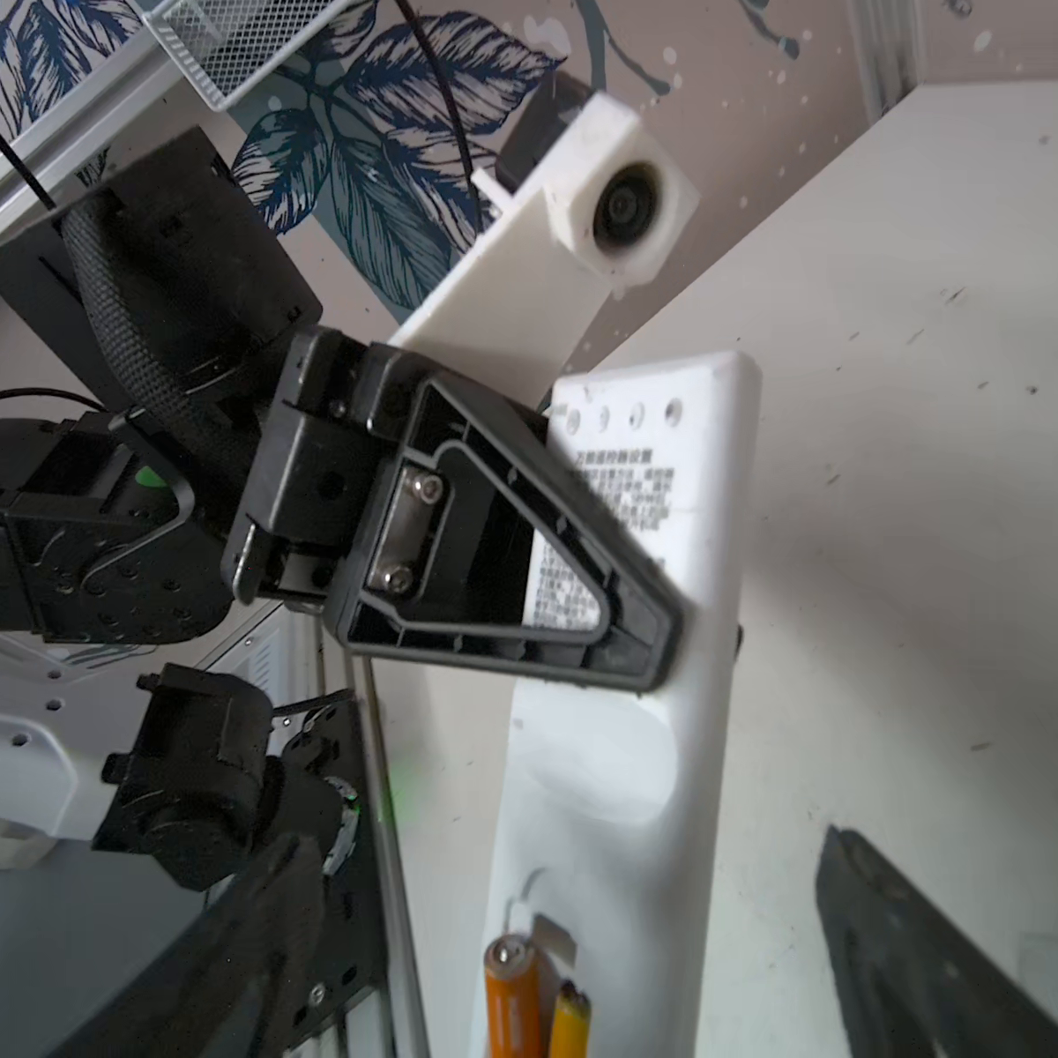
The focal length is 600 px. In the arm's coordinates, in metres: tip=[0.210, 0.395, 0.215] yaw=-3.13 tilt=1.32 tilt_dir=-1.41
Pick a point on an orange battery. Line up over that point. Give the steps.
Orange battery: pixel (511, 957)
Where the gripper would land: (617, 894)
Error right in the picture: about -0.027 m
Error up in the picture: about -0.004 m
Picture right, in the arm's axes = (cos(yaw), sin(yaw)) = (cos(-3.13), sin(-3.13)) = (-1.000, -0.012)
Picture up, in the arm's axes = (-sin(yaw), cos(yaw)) = (0.012, -1.000)
Move = error right * picture right + error up * picture up = -0.027 * (-1.000, -0.012) + (-0.004) * (0.012, -1.000) = (0.027, 0.004) m
Target = tip + move = (0.210, 0.395) + (0.027, 0.004) = (0.237, 0.399) m
Distance to move = sqrt(0.027^2 + 0.004^2) = 0.027 m
Already lined up (within 0.02 m)? 0.027 >= 0.02, so no
